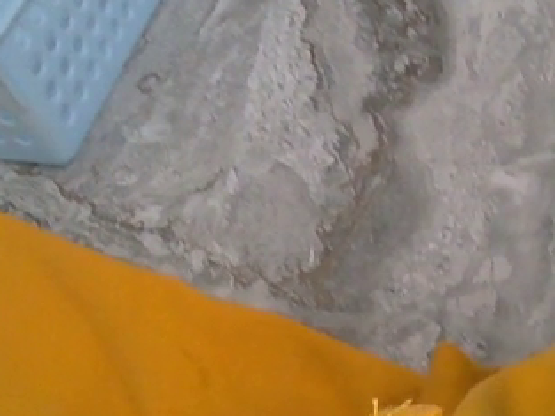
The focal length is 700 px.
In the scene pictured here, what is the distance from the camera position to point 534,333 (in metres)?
0.252

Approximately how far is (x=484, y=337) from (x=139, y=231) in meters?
0.158

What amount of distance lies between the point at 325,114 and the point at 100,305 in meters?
0.135

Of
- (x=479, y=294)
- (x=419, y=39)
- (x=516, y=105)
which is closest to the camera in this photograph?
(x=479, y=294)

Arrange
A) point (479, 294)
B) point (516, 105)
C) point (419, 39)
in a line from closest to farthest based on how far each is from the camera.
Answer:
point (479, 294) < point (516, 105) < point (419, 39)

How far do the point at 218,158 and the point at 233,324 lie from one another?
93 mm

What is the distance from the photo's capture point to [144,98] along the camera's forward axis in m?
0.371

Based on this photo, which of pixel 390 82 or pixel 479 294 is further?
pixel 390 82

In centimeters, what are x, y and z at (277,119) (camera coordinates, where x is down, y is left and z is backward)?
(-4.3, -0.1, -34.4)

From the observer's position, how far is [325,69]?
35.8 cm

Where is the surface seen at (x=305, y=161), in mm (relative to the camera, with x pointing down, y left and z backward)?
(-21, -14, -324)

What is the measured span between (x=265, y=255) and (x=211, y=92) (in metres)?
0.106

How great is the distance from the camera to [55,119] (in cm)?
33.5

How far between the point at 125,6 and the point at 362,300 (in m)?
0.204

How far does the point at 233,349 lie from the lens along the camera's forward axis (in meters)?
0.268

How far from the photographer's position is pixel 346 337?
0.880 ft

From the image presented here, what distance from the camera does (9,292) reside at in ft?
1.004

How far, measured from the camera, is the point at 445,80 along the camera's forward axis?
13.27 inches

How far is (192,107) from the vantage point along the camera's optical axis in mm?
361

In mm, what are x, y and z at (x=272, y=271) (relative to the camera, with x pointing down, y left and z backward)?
(27, 2, -294)

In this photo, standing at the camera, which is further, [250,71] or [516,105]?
[250,71]

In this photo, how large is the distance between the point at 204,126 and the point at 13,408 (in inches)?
6.00

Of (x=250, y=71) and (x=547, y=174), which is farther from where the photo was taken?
(x=250, y=71)
